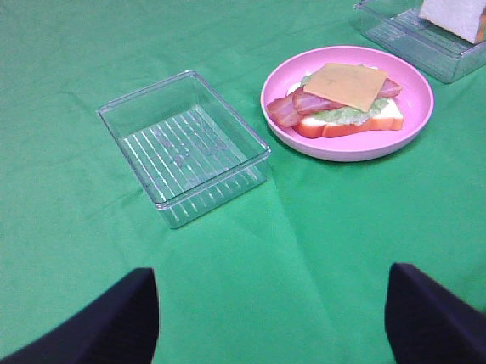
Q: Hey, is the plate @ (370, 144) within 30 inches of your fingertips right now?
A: Yes.
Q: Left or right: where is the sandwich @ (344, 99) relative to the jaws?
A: right
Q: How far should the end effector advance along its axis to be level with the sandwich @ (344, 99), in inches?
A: 16.1
